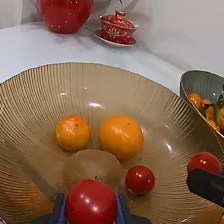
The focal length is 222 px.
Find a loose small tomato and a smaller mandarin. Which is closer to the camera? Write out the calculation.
Loose small tomato: at (140, 180), depth: about 22.8 cm
Smaller mandarin: at (72, 132), depth: about 25.6 cm
Comparison: 22.8 < 25.6
Answer: loose small tomato
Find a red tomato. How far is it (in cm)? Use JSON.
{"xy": [90, 207], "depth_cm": 10.5}
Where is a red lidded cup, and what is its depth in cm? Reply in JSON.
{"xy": [117, 26], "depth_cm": 50.6}
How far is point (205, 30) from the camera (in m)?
0.46
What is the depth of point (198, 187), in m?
0.14
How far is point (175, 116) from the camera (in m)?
0.29
